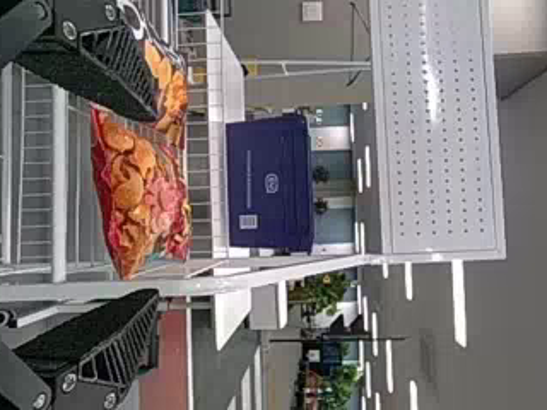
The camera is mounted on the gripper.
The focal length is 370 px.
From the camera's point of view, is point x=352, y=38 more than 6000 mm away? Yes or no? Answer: no
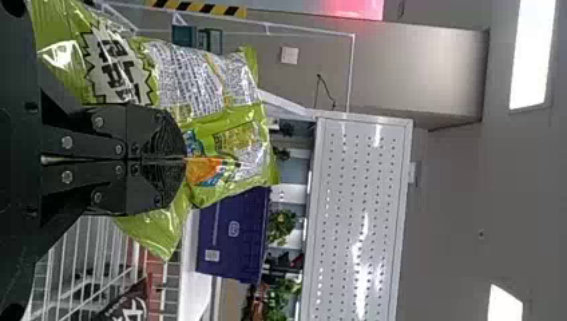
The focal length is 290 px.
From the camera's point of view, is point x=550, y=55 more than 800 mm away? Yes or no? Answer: yes
